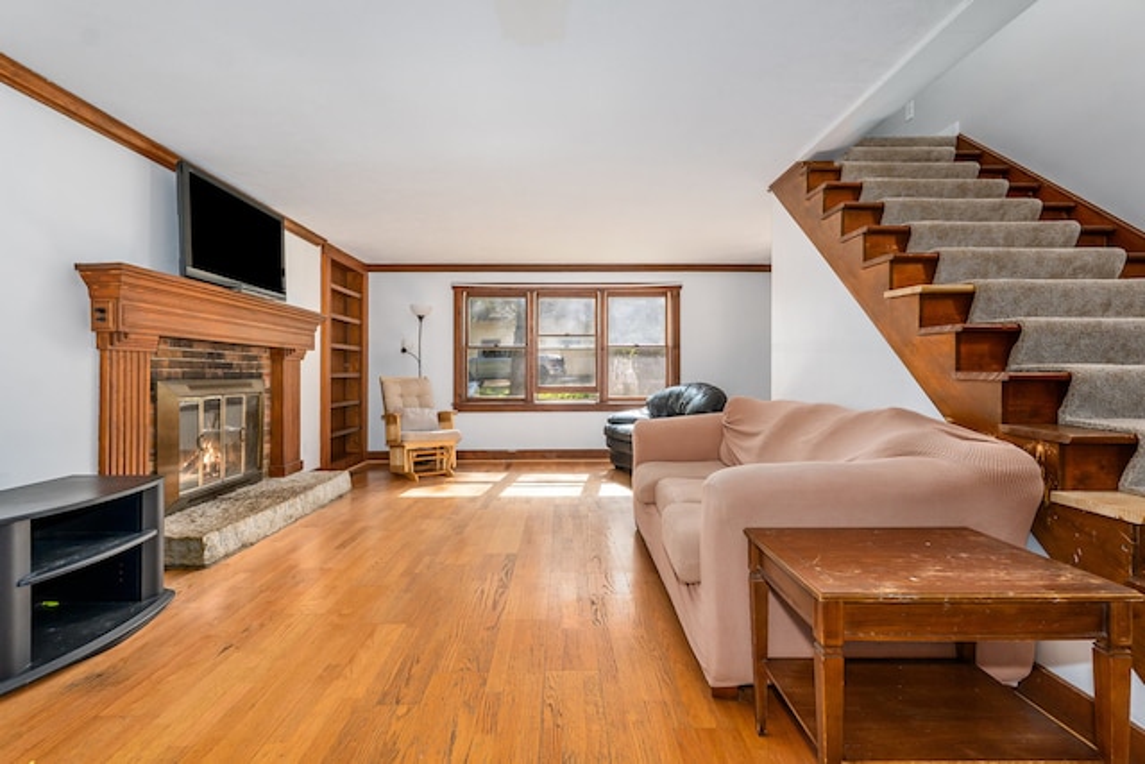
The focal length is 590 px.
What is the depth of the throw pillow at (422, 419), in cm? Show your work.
Edges: (401, 419), (437, 418)
Real span ~ 35.3 cm
Apparent span = sqrt((437 - 401)**2 + (419 - 418)**2) = 36 px
Depth = focal length * real span / apparent span = 590 * 35.3 / 36 = 578.5 cm
